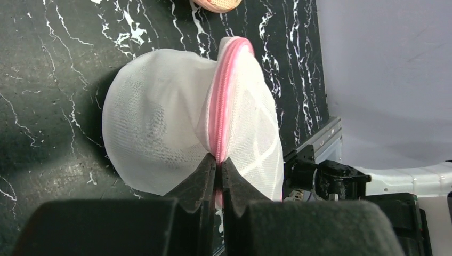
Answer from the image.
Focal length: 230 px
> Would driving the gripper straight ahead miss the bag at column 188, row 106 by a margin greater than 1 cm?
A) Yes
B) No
A)
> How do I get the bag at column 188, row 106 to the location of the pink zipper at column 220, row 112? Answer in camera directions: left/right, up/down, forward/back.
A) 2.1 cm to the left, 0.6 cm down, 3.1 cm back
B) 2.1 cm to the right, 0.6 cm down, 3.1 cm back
B)
